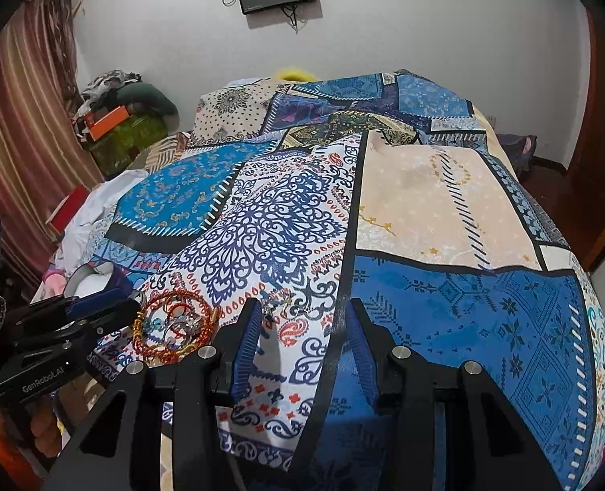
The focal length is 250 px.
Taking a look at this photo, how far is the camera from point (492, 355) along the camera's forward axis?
0.091 metres

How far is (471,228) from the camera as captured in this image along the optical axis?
0.173 meters

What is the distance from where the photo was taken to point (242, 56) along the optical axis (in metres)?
1.108

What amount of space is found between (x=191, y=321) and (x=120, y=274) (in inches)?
5.34

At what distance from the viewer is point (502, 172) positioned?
21.9 centimetres

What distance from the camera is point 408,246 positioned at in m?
0.162

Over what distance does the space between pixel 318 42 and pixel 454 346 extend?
1469 millimetres

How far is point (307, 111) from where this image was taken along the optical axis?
1.861 feet

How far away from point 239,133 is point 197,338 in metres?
0.527

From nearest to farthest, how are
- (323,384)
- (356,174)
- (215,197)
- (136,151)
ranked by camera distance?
(323,384) < (356,174) < (215,197) < (136,151)

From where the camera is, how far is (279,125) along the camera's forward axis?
0.562 meters

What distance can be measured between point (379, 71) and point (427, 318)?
143.8 cm

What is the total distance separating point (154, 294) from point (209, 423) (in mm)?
146

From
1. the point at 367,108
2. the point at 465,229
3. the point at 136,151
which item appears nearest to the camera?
the point at 465,229

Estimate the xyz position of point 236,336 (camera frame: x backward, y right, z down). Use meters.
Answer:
(-0.084, -0.024, 0.033)

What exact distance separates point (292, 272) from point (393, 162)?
0.545 feet

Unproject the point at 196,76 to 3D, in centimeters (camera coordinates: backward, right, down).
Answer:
(-122.0, -68.5, -109.9)

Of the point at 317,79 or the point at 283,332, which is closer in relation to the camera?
the point at 283,332

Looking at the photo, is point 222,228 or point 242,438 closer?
point 242,438

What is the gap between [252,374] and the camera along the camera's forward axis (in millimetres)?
110

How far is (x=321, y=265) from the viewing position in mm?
150

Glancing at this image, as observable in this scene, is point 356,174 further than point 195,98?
No

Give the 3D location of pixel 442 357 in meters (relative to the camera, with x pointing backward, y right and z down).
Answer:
(-0.098, 0.069, 0.055)
